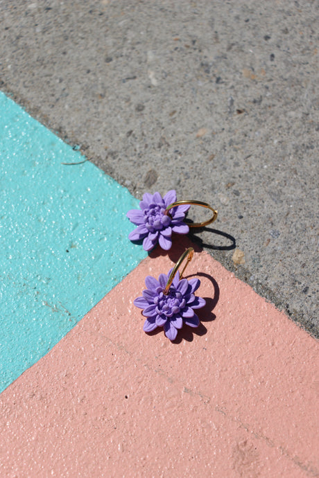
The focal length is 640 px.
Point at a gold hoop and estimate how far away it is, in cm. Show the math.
Position in the image: (194, 204)
Edges: (170, 204), (216, 217)
Apparent size = sqrt((216 - 170)^2 + (217 - 204)^2) = 48 px
True size ≈ 2.1 cm
Depth = focal length * true size / apparent size = 640 * 2.1 / 48 = 28.0 cm
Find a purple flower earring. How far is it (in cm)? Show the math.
Position in the image: (170, 300)
Edges: (150, 331), (192, 247)
Apparent size = sqrt((192 - 150)^2 + (331 - 247)^2) = 94 px
True size ≈ 4.0 cm
Depth = focal length * true size / apparent size = 640 * 4.0 / 94 = 27.2 cm
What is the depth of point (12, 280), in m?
0.294
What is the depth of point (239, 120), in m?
0.331
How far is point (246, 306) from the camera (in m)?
0.283
